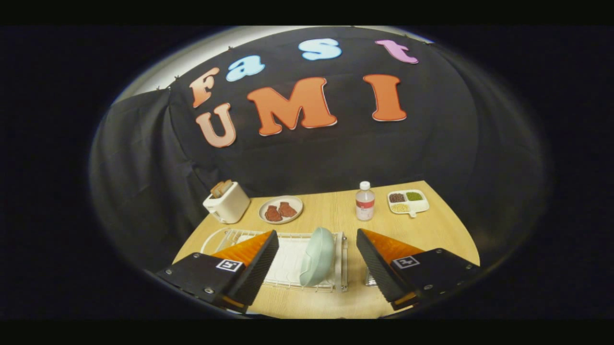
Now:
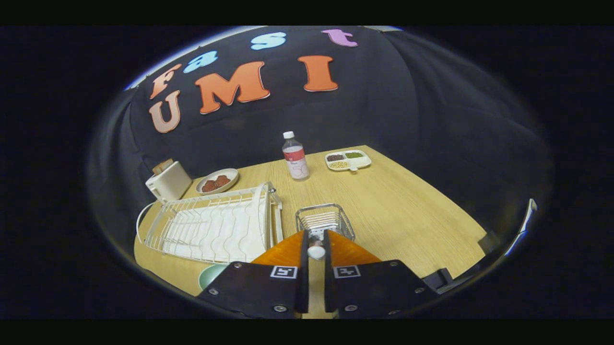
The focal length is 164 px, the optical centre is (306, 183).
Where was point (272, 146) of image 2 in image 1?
[335, 177]
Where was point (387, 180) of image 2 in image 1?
[436, 231]
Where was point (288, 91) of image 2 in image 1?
[355, 119]
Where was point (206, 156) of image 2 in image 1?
[265, 176]
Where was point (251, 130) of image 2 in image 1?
[315, 157]
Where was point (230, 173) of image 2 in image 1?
[293, 202]
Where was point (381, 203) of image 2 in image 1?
hidden
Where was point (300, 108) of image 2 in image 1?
[367, 141]
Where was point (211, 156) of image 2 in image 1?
[270, 177]
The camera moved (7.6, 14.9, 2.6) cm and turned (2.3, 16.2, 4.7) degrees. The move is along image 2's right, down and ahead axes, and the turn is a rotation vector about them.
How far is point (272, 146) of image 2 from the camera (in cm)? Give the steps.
Same point in image 1: (335, 177)
Lens distortion: small
Without the rotation = (335, 177) rotated by (-2.3, -16.2, -4.7) degrees = (288, 183)
Disparity in y = 183 − 146 = 37 px
Pixels from centre = 183 − 183 = 0 px
Depth = (focal length × move down − pixels from centre × move ahead) ÷ disparity = (164 × 14.9 − 0 × 2.6) ÷ 37 = (2443.6 − 0) ÷ 37 = 2443.6 ÷ 37 = 66.0 cm
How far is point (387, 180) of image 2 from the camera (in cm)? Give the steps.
Same point in image 1: (436, 231)
Lens distortion: too large to triangulate
Depth ≈ 42.8 cm
